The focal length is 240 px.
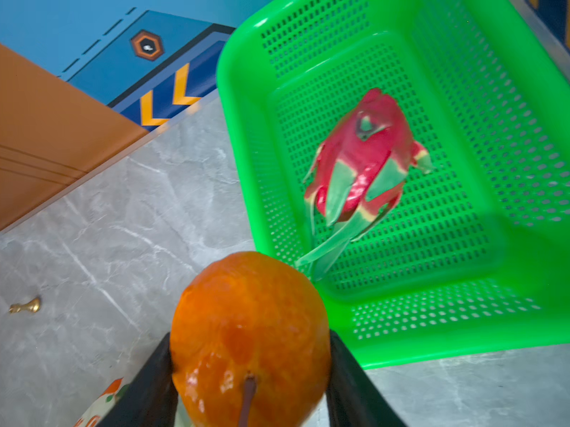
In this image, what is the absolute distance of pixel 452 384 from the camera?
0.891 ft

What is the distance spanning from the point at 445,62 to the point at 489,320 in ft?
0.796

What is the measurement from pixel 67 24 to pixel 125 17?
0.232 feet

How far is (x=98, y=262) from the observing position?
1.445 ft

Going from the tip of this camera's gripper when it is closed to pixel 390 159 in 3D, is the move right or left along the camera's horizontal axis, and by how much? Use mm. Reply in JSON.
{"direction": "right", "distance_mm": 104}

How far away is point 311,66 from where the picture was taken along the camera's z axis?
13.96 inches

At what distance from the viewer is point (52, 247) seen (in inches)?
19.24

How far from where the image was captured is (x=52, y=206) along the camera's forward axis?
0.511 metres

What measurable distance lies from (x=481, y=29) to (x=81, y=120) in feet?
1.867

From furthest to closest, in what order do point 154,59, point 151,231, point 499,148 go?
point 151,231, point 154,59, point 499,148

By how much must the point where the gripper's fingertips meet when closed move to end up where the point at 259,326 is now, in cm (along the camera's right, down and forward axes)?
(0.4, -1.4, -1.9)

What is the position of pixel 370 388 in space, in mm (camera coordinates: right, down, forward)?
(23, 45, 70)

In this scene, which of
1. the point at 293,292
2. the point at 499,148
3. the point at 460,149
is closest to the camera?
the point at 293,292

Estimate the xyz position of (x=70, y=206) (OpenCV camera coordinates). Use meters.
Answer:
(-0.489, -0.014, 0.490)

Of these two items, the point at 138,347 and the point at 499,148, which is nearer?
the point at 499,148

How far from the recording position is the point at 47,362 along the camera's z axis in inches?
17.56

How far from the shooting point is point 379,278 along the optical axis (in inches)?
11.73

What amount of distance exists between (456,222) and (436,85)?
15.1 cm

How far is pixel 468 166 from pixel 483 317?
6.20 inches

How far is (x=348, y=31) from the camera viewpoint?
0.329 meters

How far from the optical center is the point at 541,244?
237 millimetres

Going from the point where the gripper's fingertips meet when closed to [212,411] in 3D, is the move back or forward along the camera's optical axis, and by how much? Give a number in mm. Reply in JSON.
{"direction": "back", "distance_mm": 24}

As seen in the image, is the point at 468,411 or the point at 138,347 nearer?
the point at 468,411

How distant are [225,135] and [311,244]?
0.762 feet

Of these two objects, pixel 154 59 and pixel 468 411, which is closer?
pixel 468 411

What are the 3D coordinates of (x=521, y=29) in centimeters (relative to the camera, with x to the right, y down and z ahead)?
(18.6, -13.7, 21.1)

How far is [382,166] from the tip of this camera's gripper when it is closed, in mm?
186
